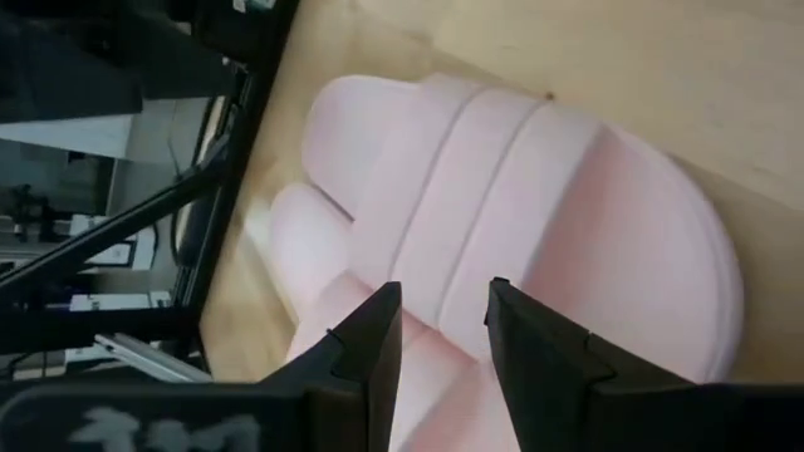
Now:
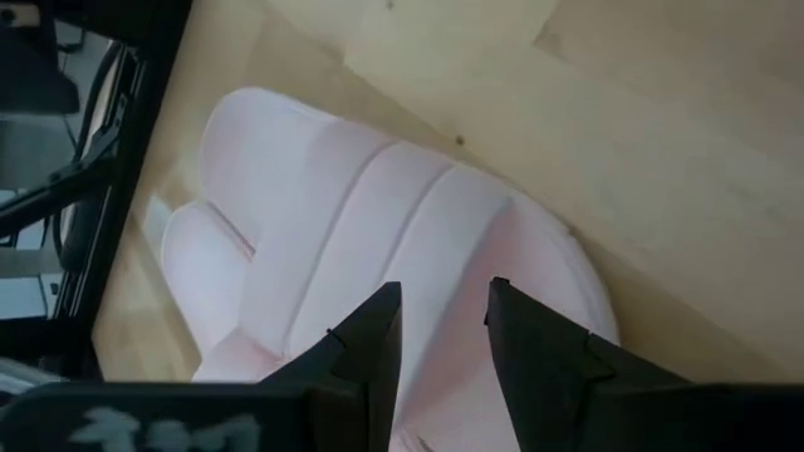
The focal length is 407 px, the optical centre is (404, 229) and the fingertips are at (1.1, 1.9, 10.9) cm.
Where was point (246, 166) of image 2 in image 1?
[344, 144]
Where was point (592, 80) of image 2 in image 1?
[688, 14]
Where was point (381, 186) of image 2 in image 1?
[471, 135]
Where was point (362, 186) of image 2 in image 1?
[454, 139]
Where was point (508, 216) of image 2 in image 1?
[603, 143]
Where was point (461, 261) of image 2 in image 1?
[555, 197]
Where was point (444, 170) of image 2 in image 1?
[534, 108]
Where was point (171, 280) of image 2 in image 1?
[275, 258]
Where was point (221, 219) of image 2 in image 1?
[323, 196]
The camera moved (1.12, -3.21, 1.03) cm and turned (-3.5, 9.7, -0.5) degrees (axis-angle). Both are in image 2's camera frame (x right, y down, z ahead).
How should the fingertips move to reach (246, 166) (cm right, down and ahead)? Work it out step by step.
In image 1: (344, 144)
Lens distortion: small
With the camera's turn undone = (344, 144) rotated by (3.5, -9.7, 0.5) degrees = (270, 113)
Shift in y = 113 − 166 = -53 px
Pixels from centre = 113 − 229 = -116 px
Depth = (focal length × move down − pixels from centre × move ahead) / shift = (407 × (-3.21) − (-116) × 1.03) / (-53) = (-1306.47 − (-119.48)) / (-53) = -1186.99 / (-53) = 22.4 cm
Right of the camera = (x − centre x) × depth / focal length = (246 − 404) × 22.4 / 407 = -8.7 cm
Down from the camera = (y − centre y) × depth / focal length = (166 − 229) × 22.4 / 407 = -3.5 cm
Offset = (right, down, depth) − fingertips = (-8.7, -3.5, 22.4) − (1.1, 1.9, 10.9) = (-9.8, -5.4, 11.5) cm
Would the fingertips close on that exact spot? no
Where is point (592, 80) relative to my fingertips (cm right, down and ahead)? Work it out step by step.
In image 1: (688, 14)
Lens distortion: small
With the camera's turn undone = (688, 14) rotated by (3.5, -9.7, 0.5) degrees = (604, 6)
Shift in y = 6 − 80 = -74 px
Pixels from centre = 6 − 229 = -223 px
Depth = (focal length × move down − pixels from centre × move ahead) / shift = (407 × (-3.21) − (-223) × 1.03) / (-74) = (-1306.47 − (-229.69)) / (-74) = -1076.78 / (-74) = 14.6 cm
Right of the camera = (x − centre x) × depth / focal length = (592 − 404) × 14.6 / 407 = 6.7 cm
Down from the camera = (y − centre y) × depth / focal length = (80 − 229) × 14.6 / 407 = -5.3 cm
Offset = (right, down, depth) − fingertips = (6.7, -5.3, 14.6) − (1.1, 1.9, 10.9) = (5.6, -7.2, 3.7) cm
Would the fingertips close on that exact spot? no
